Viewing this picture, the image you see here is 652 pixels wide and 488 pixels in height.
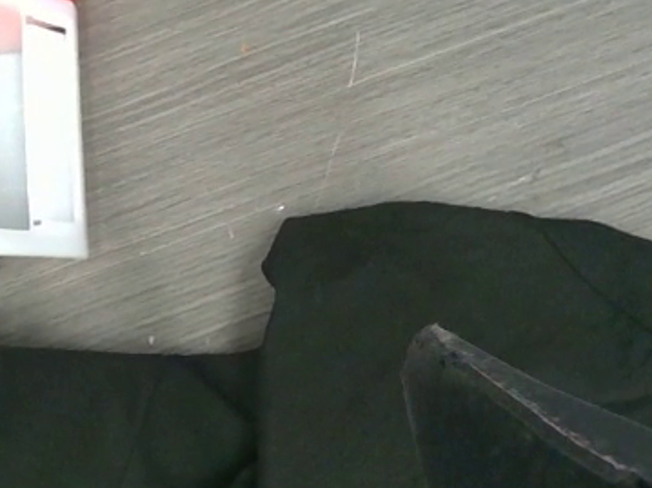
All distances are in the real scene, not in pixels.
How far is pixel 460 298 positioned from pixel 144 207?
151 mm

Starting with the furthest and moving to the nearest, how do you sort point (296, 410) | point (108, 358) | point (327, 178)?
point (327, 178) > point (108, 358) > point (296, 410)

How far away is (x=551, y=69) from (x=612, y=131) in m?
0.041

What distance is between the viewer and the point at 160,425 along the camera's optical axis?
0.338 metres

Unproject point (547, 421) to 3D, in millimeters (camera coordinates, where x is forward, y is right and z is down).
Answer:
(102, 26, 22)

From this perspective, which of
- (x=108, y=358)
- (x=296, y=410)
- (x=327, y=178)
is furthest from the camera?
(x=327, y=178)

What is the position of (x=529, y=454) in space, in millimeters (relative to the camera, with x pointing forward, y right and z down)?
(104, 25, 26)

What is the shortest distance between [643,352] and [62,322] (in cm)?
25.0

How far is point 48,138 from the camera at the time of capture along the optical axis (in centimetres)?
33.5

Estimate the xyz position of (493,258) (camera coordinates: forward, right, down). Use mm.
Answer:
(344, 68, 6)

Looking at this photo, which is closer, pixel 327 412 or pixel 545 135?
pixel 327 412

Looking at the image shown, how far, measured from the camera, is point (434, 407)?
139mm

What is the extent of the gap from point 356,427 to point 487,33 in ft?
0.670

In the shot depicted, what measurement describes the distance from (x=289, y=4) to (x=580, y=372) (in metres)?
0.215

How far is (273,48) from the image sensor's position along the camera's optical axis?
0.389m

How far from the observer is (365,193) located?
15.11 inches

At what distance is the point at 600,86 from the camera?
0.402 meters

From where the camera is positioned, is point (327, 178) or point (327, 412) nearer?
point (327, 412)

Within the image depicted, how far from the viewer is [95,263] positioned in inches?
14.41

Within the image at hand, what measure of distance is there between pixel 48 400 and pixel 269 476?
3.77 inches

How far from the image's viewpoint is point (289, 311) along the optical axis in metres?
0.324

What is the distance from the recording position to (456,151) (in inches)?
15.39

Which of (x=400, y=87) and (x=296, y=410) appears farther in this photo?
(x=400, y=87)
